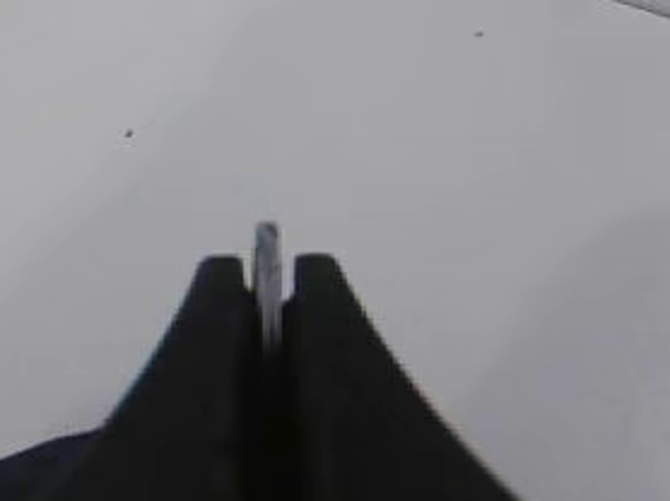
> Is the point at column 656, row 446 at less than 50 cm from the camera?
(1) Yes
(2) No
(1)
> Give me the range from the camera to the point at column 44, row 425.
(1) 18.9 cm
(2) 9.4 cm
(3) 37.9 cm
(3)
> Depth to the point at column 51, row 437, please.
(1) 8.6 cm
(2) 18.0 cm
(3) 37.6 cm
(3)
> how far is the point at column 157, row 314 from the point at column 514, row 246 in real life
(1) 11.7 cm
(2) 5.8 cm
(1)
